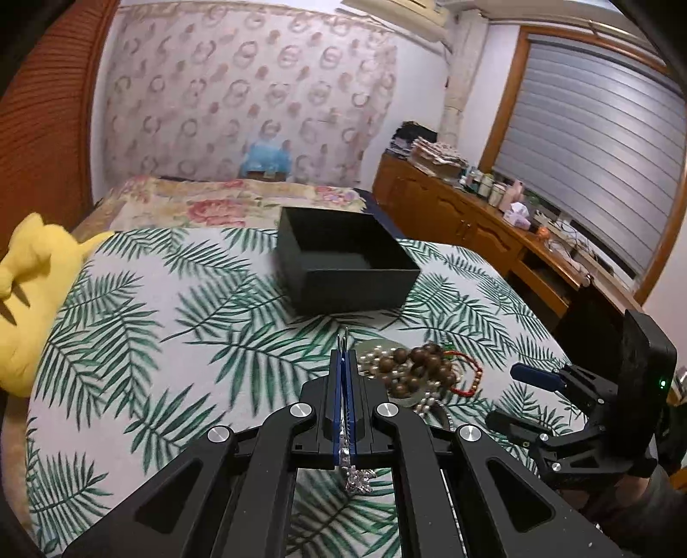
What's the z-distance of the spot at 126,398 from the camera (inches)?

5.3 in

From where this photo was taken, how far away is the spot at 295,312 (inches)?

10.0 in

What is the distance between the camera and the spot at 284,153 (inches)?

71.1 in

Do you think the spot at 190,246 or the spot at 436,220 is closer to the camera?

the spot at 190,246

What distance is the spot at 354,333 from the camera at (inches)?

10.1 in

